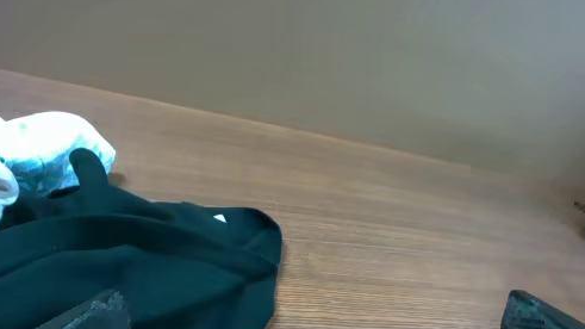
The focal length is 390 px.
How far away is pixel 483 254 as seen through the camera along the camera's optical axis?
1.525ft

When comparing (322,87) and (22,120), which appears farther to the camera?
(322,87)

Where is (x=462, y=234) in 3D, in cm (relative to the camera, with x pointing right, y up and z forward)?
(22.6, -9.2, 49.5)

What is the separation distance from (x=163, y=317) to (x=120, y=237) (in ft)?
0.17

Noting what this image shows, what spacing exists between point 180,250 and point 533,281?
0.41m

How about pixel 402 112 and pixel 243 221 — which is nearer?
pixel 243 221

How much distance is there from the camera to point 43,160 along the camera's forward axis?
295mm

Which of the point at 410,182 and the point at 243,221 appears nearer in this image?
the point at 243,221

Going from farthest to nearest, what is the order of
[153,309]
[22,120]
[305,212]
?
[305,212], [22,120], [153,309]

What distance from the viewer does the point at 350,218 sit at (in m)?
0.46

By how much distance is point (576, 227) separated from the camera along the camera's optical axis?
612 mm

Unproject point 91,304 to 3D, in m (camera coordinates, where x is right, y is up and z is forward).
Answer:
(-0.043, -0.030, 0.084)

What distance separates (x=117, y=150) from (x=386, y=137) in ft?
1.40

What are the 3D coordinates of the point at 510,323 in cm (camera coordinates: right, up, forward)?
(5.2, -3.8, 8.8)

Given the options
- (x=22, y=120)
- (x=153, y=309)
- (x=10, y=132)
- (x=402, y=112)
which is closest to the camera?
(x=153, y=309)

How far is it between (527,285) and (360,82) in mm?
369

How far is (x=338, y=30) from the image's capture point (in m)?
0.57

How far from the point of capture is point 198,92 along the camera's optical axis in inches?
23.80

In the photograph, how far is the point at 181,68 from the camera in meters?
0.58

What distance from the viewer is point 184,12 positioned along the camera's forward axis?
543 millimetres

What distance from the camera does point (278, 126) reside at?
631mm

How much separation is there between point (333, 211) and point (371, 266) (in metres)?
0.09

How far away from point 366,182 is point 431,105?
209mm
